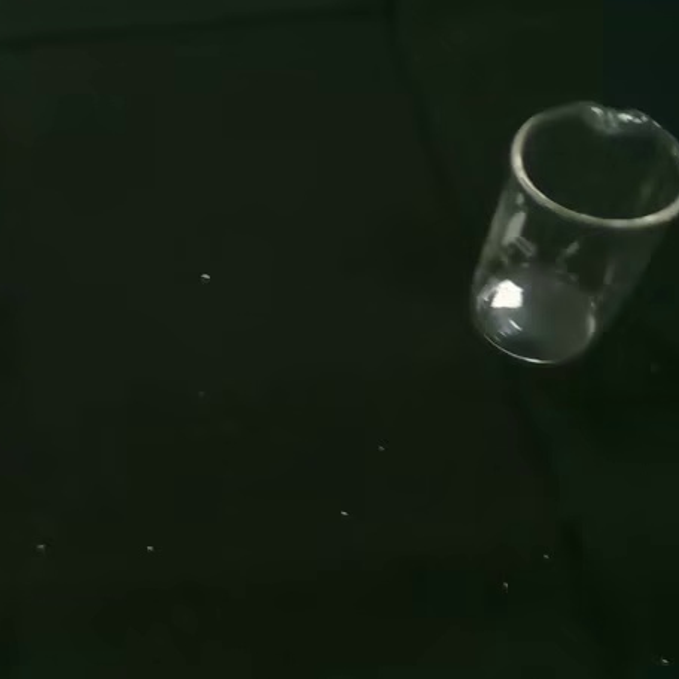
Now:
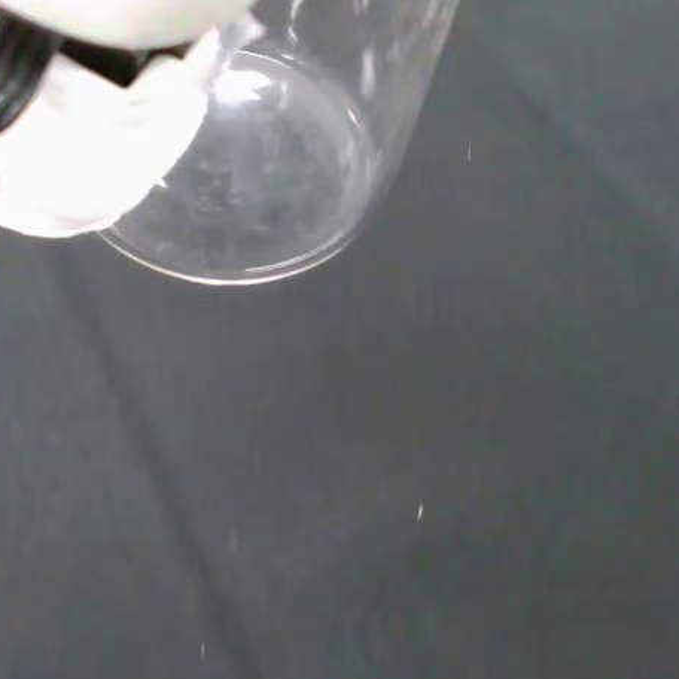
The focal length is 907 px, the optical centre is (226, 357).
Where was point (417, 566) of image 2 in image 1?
[651, 393]
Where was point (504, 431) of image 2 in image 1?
out of view
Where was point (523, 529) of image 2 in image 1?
out of view
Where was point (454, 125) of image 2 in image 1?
out of view
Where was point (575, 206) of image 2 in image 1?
out of view
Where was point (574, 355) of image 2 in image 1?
out of view
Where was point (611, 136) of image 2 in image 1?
out of view
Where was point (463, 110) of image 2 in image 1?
out of view
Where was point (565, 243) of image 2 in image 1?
out of view
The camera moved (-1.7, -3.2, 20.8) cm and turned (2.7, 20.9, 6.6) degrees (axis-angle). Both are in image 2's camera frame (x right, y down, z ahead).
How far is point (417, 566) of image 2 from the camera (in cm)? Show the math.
Same point in image 1: (651, 393)
Lens distortion: small
Without the rotation = (651, 393) rotated by (-2.7, -20.9, -6.6) degrees = (297, 404)
Parallax in y = 404 - 566 = -162 px
Pixels from centre = 404 - 357 = 47 px
Depth = (focal length * move down - pixels from centre * move ahead) / parallax = (907 * (-3.2) - 47 * 20.8) / (-162) = (-2902.4 - 977.6) / (-162) = -3880 / (-162) = 24.0 cm
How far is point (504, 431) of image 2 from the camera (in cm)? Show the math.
Same point in image 1: out of view, so can't triangulate
Depth: about 27.8 cm
